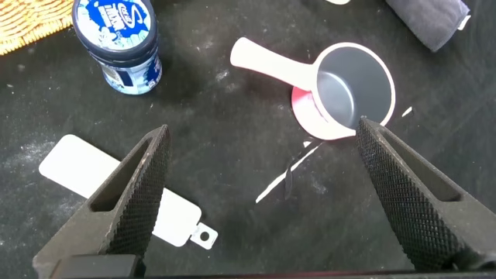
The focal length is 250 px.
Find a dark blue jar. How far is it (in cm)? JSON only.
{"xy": [114, 22], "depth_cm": 15.1}
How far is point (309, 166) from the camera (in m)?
0.261
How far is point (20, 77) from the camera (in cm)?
20.2
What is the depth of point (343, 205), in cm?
26.4
